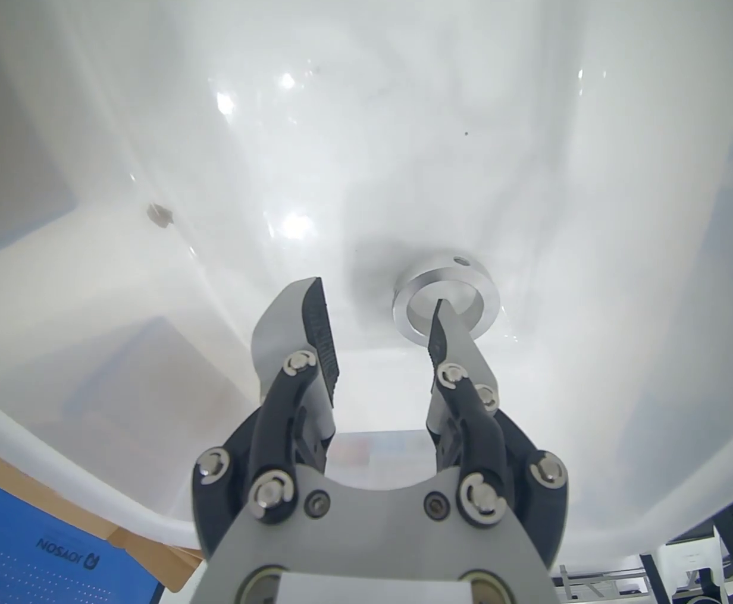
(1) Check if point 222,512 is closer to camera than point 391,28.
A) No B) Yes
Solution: B
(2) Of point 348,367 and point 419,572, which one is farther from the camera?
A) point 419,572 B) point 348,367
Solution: B
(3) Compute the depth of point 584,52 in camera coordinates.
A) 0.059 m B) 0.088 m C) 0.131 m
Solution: B
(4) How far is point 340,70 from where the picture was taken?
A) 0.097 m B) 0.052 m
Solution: A
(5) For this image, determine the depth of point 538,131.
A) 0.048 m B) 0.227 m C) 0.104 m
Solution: C
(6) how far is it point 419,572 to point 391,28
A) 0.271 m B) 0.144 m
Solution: B
